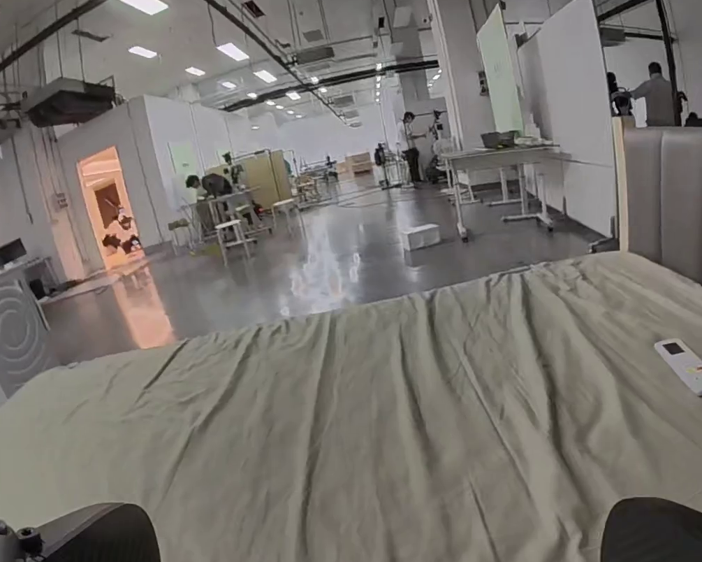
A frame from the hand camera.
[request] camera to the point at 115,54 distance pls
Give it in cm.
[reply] 597.3 centimeters
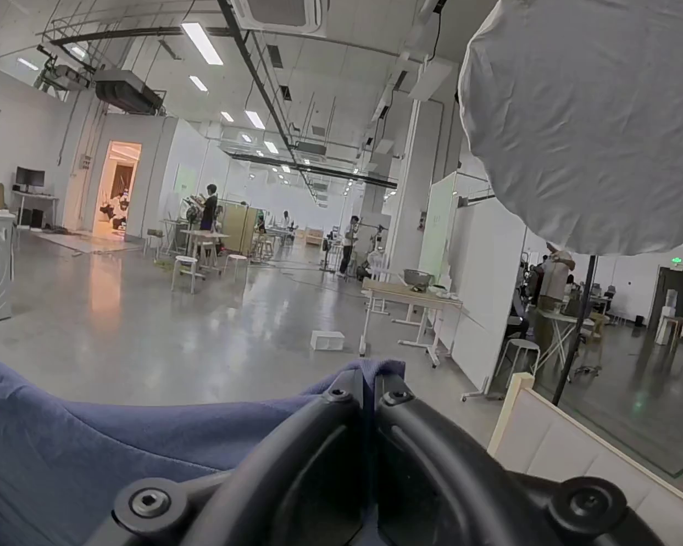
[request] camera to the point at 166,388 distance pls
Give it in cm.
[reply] 184.3 centimeters
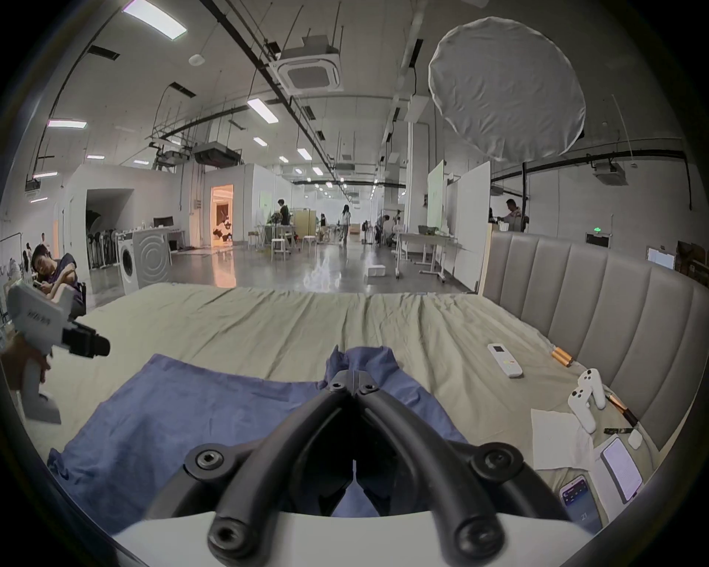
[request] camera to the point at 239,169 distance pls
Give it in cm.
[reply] 585.2 centimeters
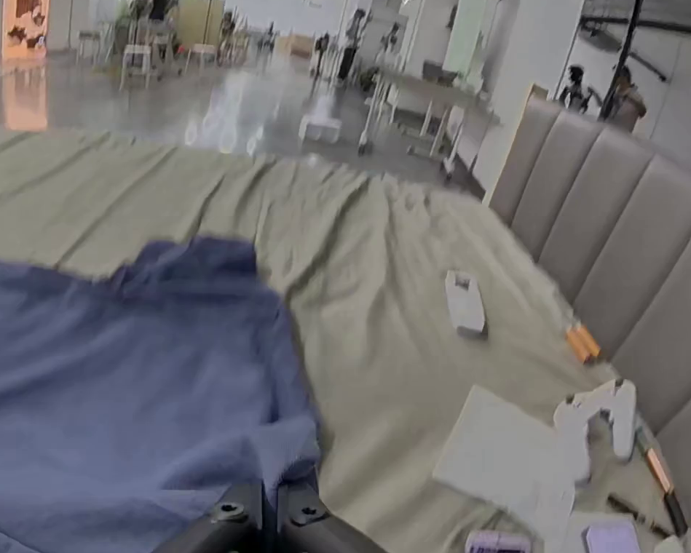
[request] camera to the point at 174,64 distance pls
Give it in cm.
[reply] 537.4 centimeters
